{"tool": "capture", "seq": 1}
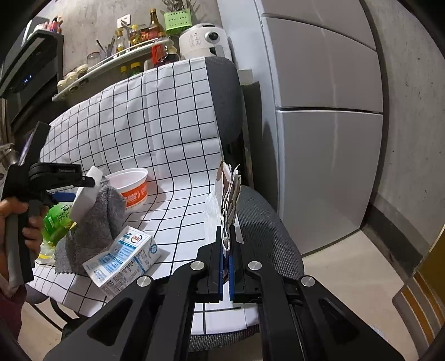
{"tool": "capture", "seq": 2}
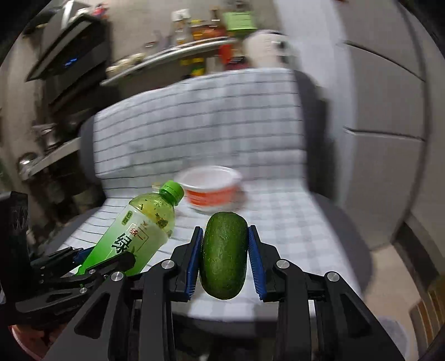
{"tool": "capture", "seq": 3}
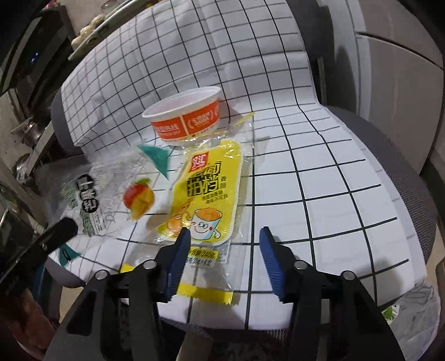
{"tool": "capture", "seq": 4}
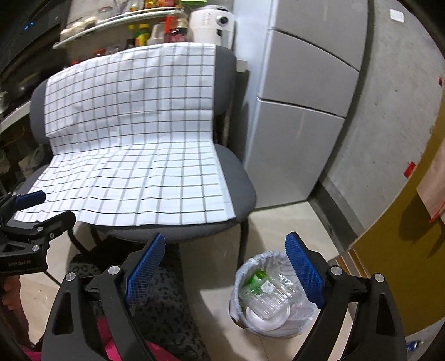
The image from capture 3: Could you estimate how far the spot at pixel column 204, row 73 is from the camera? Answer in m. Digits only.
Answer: 0.290
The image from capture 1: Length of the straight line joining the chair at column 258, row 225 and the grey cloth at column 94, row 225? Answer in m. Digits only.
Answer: 0.267
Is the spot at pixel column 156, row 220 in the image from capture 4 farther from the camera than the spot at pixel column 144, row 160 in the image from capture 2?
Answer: no
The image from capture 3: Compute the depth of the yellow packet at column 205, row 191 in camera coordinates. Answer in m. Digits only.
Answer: 0.173
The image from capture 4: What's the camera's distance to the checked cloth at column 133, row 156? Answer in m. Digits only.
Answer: 0.469
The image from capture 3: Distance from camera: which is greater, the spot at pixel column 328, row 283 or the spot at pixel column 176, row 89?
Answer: spot at pixel column 176, row 89
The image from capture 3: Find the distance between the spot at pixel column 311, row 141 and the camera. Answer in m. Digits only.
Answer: 0.195
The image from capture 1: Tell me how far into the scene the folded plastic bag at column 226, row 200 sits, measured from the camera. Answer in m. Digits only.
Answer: 0.123
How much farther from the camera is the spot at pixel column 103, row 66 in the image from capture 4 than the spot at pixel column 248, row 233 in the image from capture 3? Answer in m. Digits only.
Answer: 0.211
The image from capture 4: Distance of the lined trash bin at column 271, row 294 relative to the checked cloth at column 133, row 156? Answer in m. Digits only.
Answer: 0.610
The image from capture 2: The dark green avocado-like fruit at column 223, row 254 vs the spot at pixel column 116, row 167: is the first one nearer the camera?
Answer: yes
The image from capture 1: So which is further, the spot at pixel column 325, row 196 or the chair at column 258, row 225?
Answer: spot at pixel column 325, row 196
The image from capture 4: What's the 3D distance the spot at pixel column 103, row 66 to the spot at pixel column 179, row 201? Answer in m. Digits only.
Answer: 0.538
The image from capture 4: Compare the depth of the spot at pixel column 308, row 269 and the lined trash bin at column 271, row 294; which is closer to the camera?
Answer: spot at pixel column 308, row 269
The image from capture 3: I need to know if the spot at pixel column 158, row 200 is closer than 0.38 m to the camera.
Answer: yes
